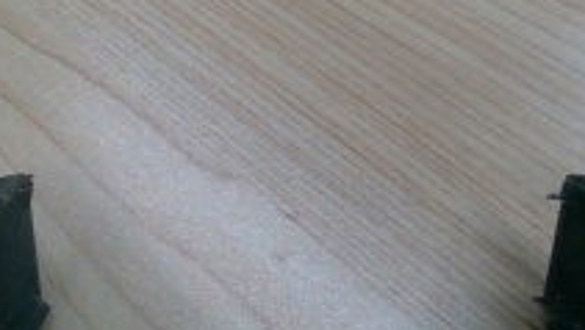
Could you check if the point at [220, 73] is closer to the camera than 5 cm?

no

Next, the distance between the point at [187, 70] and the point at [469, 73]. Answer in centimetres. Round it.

6

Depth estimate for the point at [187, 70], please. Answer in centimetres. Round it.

12

